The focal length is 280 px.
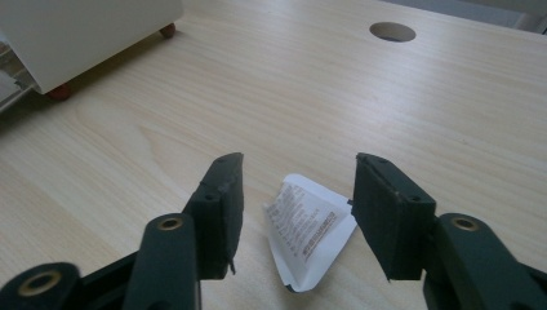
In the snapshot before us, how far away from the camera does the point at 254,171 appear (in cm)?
17.8

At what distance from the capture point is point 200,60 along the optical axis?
0.868 feet

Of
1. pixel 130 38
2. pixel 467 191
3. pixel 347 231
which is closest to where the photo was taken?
pixel 347 231

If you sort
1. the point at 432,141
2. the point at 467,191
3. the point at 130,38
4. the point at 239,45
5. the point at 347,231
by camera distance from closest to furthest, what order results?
the point at 347,231, the point at 467,191, the point at 432,141, the point at 130,38, the point at 239,45

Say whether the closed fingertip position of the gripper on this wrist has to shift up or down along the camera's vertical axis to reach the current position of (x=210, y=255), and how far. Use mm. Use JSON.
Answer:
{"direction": "down", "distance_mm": 21}

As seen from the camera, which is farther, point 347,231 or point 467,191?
point 467,191

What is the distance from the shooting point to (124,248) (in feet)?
0.472

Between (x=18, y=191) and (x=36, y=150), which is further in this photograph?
(x=36, y=150)

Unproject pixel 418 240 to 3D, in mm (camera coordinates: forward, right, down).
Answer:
(72, 38, 22)

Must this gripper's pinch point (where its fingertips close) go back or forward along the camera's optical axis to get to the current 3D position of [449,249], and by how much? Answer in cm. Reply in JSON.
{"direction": "back", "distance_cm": 5.2}

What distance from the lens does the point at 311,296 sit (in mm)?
130

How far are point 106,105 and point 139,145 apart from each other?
2.30 inches

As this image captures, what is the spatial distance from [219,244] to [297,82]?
192mm

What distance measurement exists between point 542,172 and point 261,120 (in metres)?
0.188

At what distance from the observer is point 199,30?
306 millimetres

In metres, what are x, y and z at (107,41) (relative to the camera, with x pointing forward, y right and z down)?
(0.226, -0.134, -0.091)

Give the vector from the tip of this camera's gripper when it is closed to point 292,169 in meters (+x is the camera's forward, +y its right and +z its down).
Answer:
(0.066, 0.003, 0.003)

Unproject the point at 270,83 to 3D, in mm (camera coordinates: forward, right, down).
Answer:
(241, -2, -61)

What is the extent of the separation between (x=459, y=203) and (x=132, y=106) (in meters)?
0.237

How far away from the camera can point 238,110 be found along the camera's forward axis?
0.217m

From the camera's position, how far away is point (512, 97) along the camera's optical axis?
232 mm

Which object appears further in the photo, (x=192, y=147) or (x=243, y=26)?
(x=243, y=26)

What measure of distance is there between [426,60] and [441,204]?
0.554 ft

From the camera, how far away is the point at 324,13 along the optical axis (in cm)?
33.8

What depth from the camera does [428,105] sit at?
8.80 inches

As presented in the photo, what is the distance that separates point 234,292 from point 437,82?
237 mm

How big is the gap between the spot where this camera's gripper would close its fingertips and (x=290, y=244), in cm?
4.6
